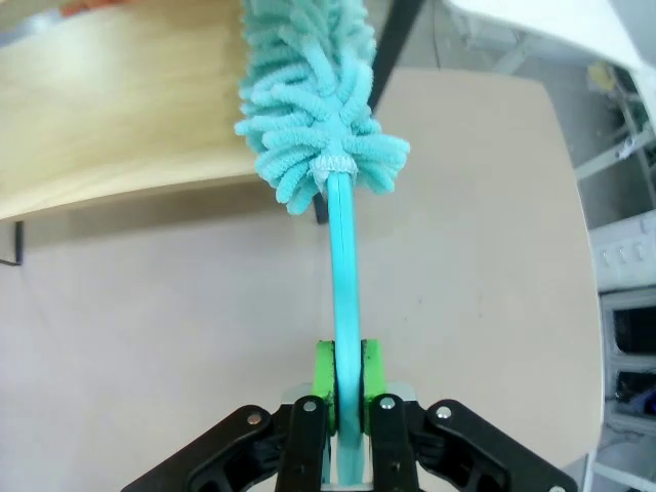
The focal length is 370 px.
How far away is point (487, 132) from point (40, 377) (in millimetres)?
669

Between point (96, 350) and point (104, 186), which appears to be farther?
point (96, 350)

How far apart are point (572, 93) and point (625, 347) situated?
1368 mm

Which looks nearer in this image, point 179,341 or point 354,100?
point 354,100

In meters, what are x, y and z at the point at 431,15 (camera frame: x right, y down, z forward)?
(0.519, -1.183, 1.506)

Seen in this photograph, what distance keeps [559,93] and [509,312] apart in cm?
180.3

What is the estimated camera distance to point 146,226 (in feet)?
1.265

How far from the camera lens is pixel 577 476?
49.27 inches

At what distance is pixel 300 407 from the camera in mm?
100

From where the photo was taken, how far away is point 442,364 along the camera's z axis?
1.325ft

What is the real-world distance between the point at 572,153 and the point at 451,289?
5.399 feet

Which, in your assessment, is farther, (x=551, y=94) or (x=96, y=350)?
(x=551, y=94)

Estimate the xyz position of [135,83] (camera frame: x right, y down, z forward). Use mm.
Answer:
(-149, -135, 241)

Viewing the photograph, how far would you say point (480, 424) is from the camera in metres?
0.089

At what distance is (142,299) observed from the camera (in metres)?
0.373

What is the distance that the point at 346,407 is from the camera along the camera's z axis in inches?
4.77

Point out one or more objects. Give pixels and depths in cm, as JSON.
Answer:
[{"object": "teal fluffy duster", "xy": [313, 103], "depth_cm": 12.7}]

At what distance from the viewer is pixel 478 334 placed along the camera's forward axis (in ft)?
1.360
